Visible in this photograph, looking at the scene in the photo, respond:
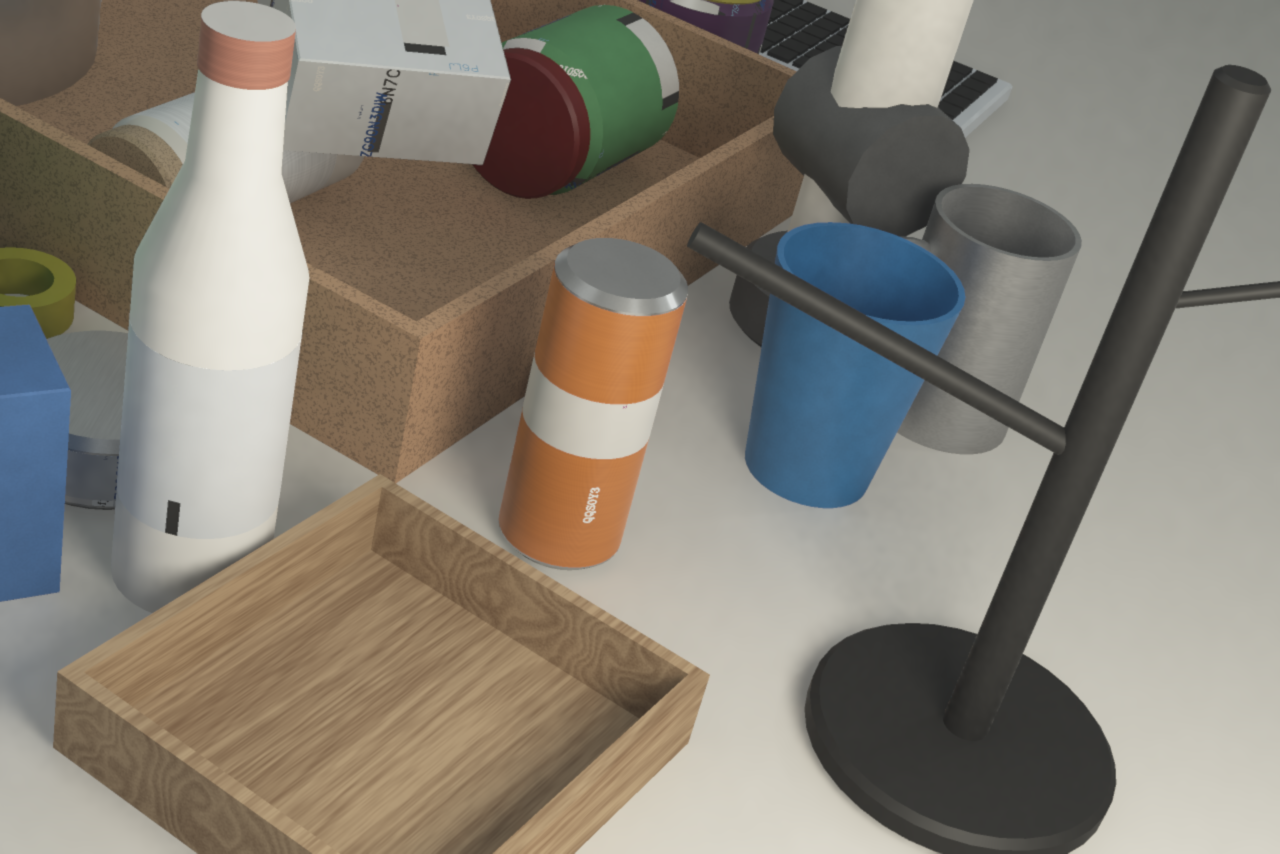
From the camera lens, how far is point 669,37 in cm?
110.3

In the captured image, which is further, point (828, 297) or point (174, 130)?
point (174, 130)

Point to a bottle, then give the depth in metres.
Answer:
(213,326), 0.634 metres

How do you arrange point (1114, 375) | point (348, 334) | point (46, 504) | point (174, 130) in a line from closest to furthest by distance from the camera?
point (1114, 375)
point (46, 504)
point (348, 334)
point (174, 130)

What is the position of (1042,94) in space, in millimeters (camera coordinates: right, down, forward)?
(288, -238, 1340)

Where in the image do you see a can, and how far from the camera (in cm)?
(591, 401), 72.8 cm

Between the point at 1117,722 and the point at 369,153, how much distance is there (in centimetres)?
44.6

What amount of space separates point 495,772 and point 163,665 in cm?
12.4

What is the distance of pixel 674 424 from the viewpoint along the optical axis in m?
0.889

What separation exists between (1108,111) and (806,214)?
1.601 ft

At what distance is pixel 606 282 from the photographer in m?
0.713

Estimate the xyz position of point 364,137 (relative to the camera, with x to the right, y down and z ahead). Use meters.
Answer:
(-0.135, -0.142, 0.917)

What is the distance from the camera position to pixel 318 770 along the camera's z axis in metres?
0.656

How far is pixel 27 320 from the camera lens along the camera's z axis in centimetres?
68.0

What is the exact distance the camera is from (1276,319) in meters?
1.122

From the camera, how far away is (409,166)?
103.6 cm

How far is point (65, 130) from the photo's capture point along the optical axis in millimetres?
986

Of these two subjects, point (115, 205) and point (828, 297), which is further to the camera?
point (115, 205)

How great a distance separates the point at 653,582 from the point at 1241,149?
12.24 inches
